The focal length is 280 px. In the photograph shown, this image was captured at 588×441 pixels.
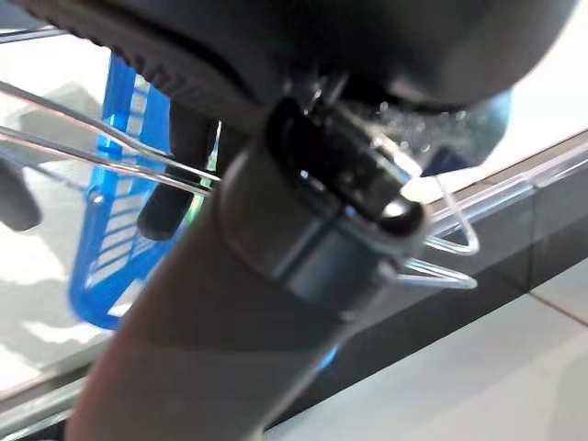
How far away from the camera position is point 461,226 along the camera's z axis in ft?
1.830

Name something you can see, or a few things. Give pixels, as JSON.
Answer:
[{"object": "wire handle", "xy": [138, 171]}]

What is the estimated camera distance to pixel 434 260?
57.4 cm

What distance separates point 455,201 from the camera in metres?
0.590

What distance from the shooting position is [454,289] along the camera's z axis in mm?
619

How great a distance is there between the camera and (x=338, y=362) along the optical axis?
58.9 cm

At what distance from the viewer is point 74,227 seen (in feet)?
1.609
